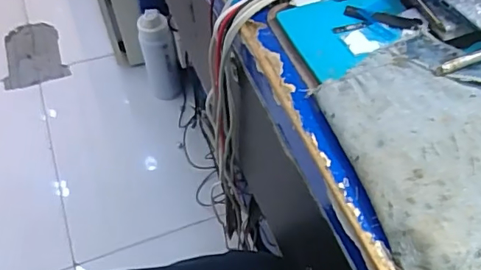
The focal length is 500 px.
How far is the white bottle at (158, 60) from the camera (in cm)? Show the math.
Edge pixels: (150, 9), (168, 100)
True size ≈ 23.8 cm
Size in pixels = √((168 − 150)² + (100 − 9)²) = 93 px
Depth = focal length × true size ÷ size in pixels = 500 × 23.8 ÷ 93 = 128.0 cm
